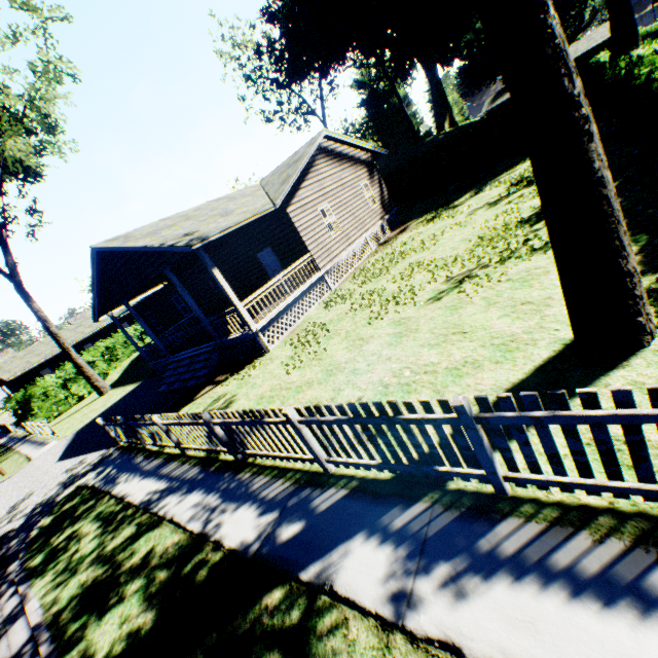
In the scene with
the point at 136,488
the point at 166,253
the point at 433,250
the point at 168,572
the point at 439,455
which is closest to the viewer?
the point at 439,455

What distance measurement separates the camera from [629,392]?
7.64 ft

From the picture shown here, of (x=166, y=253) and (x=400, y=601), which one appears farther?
(x=166, y=253)

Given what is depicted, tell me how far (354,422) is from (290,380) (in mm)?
5111

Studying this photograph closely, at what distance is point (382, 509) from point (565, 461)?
205 cm

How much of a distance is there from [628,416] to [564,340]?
2933 millimetres

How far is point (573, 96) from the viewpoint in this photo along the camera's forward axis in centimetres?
330

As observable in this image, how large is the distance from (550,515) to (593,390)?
135 cm

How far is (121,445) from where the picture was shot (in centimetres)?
1154

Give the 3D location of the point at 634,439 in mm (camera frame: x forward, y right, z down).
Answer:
(2500, 2324, 840)

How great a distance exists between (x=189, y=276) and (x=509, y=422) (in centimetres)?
2098

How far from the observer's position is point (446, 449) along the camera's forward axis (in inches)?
141

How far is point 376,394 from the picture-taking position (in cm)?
629

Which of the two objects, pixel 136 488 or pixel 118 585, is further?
pixel 136 488

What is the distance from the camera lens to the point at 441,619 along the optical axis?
2.75 m

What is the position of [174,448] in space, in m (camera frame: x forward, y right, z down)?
(8.85, -4.16, 3.22)

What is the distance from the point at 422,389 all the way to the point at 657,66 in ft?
34.3

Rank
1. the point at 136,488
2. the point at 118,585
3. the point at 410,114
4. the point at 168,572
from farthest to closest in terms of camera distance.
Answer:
the point at 410,114, the point at 136,488, the point at 118,585, the point at 168,572

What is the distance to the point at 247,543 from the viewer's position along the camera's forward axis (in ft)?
15.1

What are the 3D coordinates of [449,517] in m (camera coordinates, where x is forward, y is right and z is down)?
(3.45, 1.27, 1.98)

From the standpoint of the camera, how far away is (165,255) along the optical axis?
1205 cm

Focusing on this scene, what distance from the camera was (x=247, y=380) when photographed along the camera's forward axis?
10844 millimetres

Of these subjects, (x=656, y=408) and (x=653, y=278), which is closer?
(x=656, y=408)
